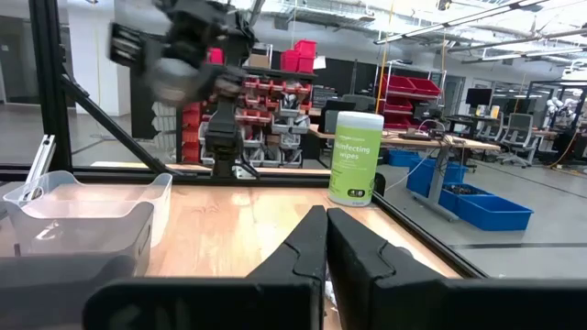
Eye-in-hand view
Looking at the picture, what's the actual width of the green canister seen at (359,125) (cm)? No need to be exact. Looks like 10 cm.
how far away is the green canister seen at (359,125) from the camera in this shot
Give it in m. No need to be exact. 0.65 m from the camera.
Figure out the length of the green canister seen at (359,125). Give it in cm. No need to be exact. 21 cm.
